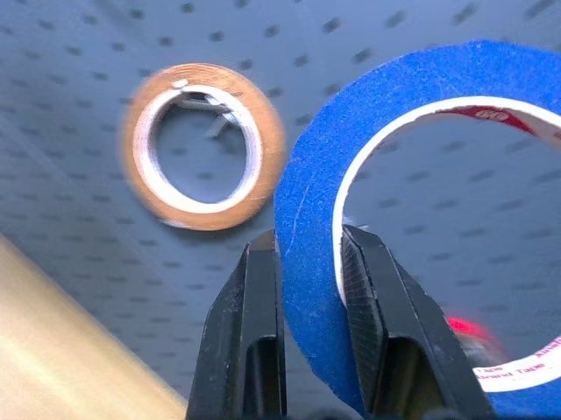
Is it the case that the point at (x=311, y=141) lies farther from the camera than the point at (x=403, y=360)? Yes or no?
yes
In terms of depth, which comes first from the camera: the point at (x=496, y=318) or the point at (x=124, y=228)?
the point at (x=496, y=318)
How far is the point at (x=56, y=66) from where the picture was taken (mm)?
225mm
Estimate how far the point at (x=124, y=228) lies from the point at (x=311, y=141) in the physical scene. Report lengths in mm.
198mm
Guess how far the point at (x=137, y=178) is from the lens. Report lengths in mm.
226mm
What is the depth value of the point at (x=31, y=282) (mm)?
285mm
